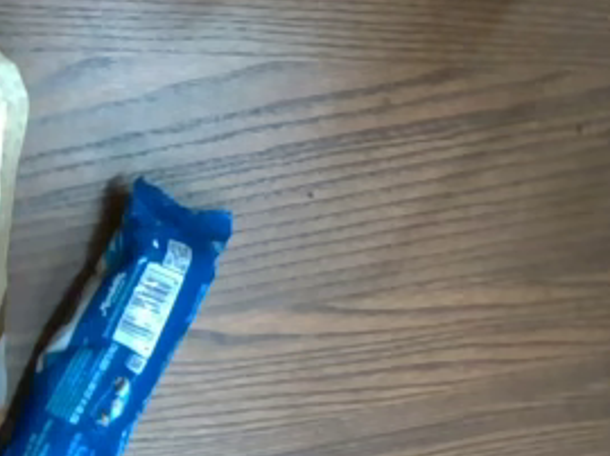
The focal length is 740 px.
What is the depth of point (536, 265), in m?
0.419
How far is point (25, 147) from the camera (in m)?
0.310
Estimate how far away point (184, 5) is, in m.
0.332
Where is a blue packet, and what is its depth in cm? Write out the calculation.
Pixel: (109, 353)
Edge pixels: (37, 372), (134, 422)
Apparent size = sqrt((134 - 37)**2 + (422 - 372)**2) = 109 px
Actual size ~ 4.4 cm
Depth = focal length * actual size / apparent size = 740 * 4.4 / 109 = 29.9 cm
